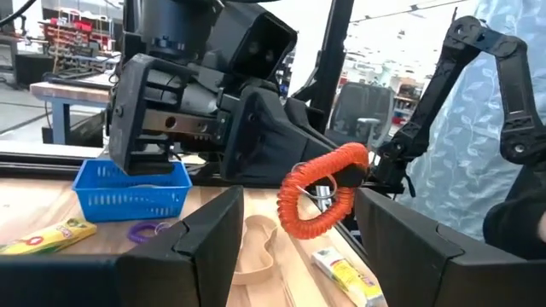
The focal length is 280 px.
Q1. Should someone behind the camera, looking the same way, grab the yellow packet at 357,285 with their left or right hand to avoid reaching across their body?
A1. Right

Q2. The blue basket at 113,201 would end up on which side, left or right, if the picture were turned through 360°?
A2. Left

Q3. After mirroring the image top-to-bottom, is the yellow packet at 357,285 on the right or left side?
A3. Right

